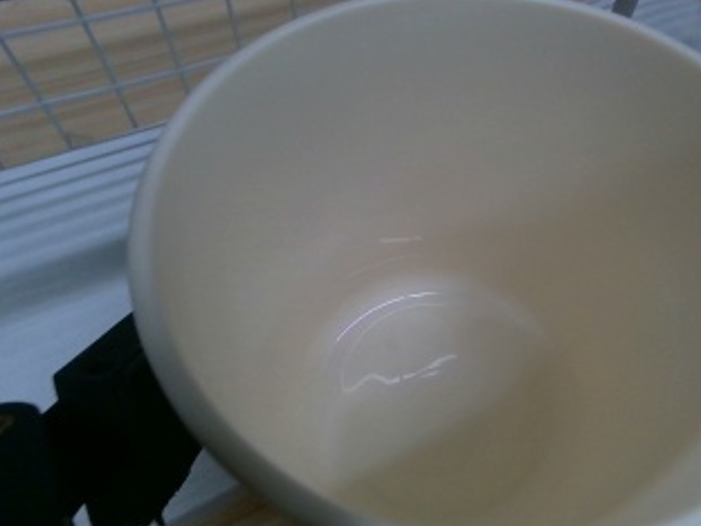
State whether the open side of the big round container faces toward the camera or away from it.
Its open side faces toward the camera.
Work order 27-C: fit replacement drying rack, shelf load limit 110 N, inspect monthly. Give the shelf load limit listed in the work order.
110 N
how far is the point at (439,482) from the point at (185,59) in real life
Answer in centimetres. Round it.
approx. 25 centimetres
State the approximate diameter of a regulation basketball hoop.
A regulation basketball hoop is about 46 centimetres (18 inches) in diameter.
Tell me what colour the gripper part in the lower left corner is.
The gripper part there is black.
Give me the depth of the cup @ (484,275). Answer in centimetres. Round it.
approx. 13 centimetres
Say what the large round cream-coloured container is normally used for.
It is normally used for holding drinks or food.
